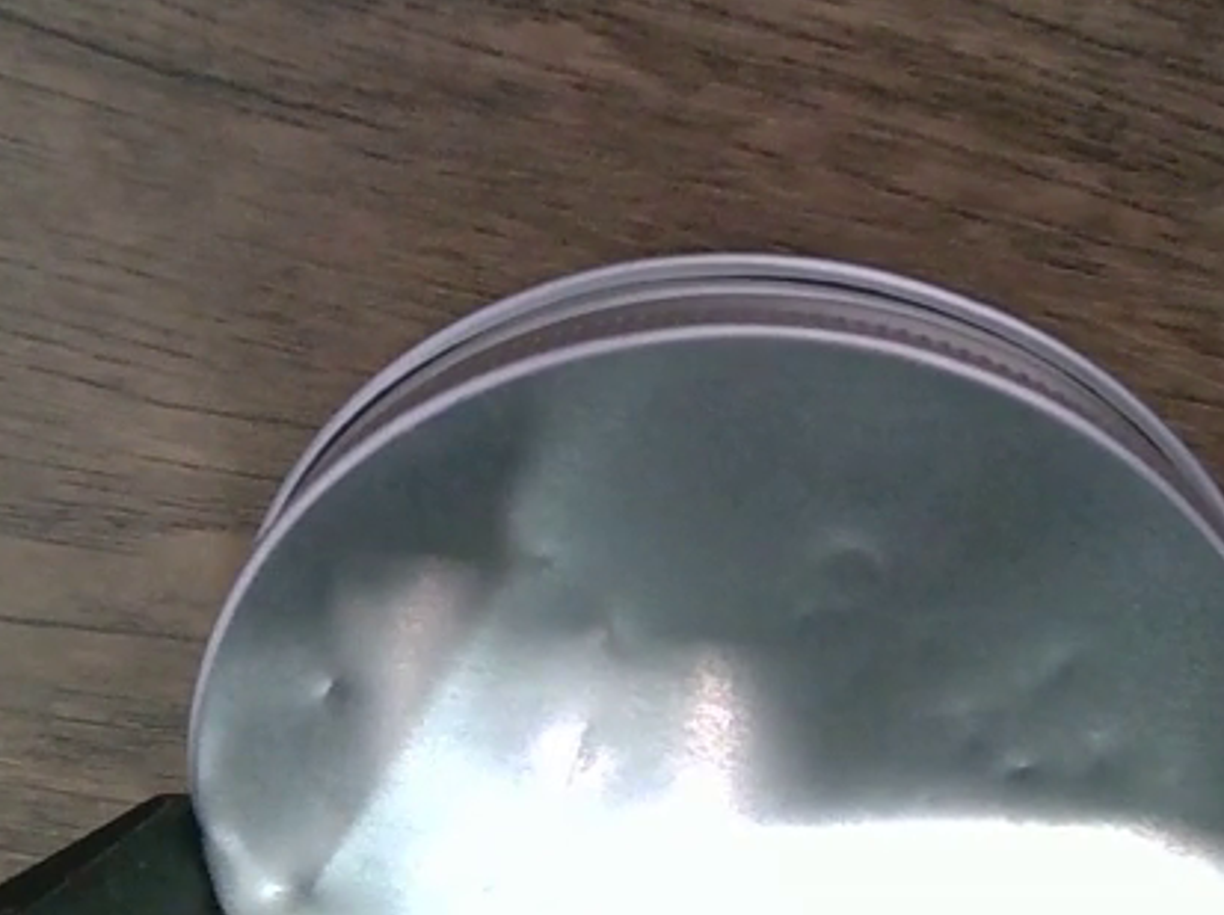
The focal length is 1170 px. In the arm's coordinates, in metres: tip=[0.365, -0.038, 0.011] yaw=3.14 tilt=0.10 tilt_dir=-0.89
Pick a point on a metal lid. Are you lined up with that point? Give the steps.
Metal lid: pixel (748, 712)
Going straight down, the gripper lands at: (751, 856)
Gap right in the picture ≈ 0.000 m
Gap up in the picture ≈ 0.020 m
Picture right, in the arm's axes = (cos(yaw), sin(yaw)) = (cos(3.14), sin(3.14)) = (-1.000, 0.002)
Picture up, in the arm's axes = (-sin(yaw), cos(yaw)) = (-0.002, -1.000)
Move = gap right × picture right + gap up × picture up = 0.000 × (-1.000, 0.002) + 0.020 × (-0.002, -1.000) = (0.000, -0.020) m
Target = tip + move = (0.365, -0.038) + (0.000, -0.020) = (0.365, -0.058) m
Length of the move = √(0.000² + (-0.020)²) = 0.02000 m
Lined up (within 0.02 m)? 0.02000 ≥ 0.02, so no
